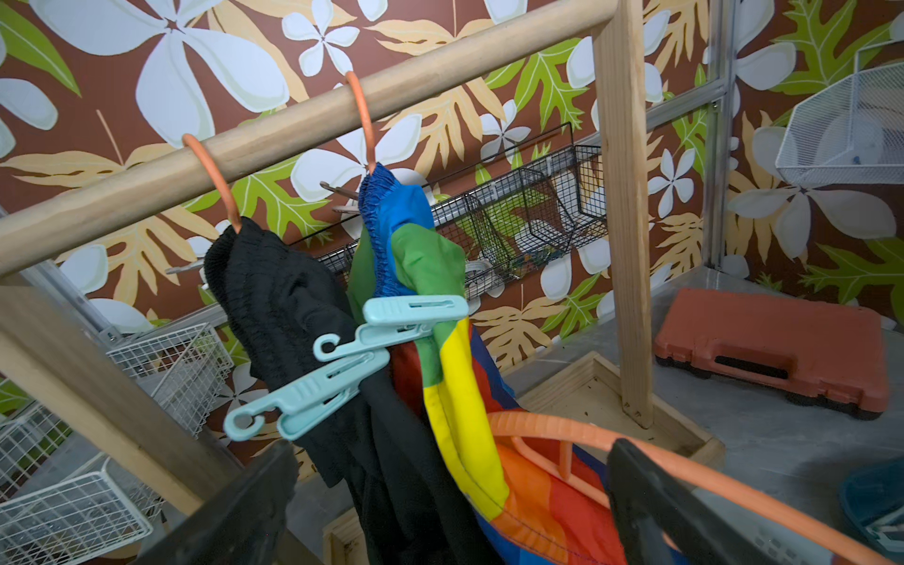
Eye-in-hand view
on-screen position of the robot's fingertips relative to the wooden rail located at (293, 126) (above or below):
below
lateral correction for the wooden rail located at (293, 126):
left
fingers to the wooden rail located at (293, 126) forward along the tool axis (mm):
183
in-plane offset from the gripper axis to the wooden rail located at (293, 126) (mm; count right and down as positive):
(-110, -77)
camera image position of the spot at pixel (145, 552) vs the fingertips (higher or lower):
lower
